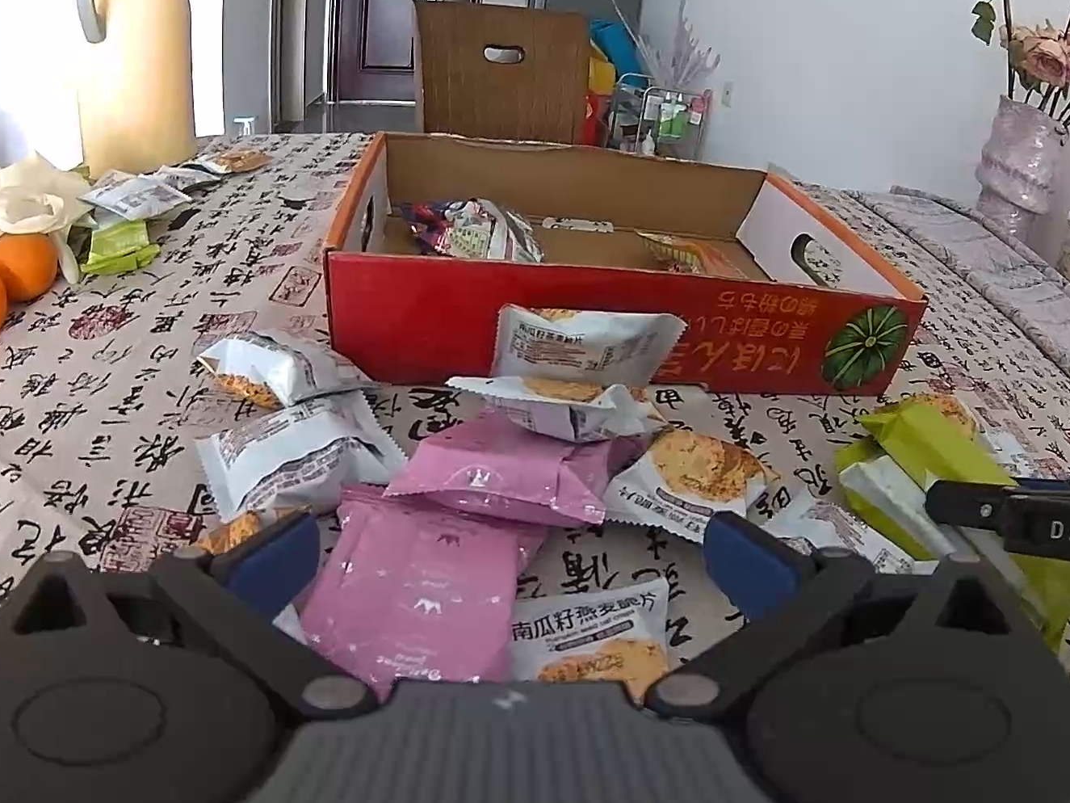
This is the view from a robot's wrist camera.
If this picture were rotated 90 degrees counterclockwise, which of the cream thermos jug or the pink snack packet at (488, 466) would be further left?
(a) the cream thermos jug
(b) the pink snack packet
(a) the cream thermos jug

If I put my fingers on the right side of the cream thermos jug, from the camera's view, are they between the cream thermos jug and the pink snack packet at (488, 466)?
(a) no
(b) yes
(b) yes

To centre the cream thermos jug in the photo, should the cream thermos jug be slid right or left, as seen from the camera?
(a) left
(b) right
(b) right

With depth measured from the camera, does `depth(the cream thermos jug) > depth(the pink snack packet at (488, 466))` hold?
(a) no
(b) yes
(b) yes

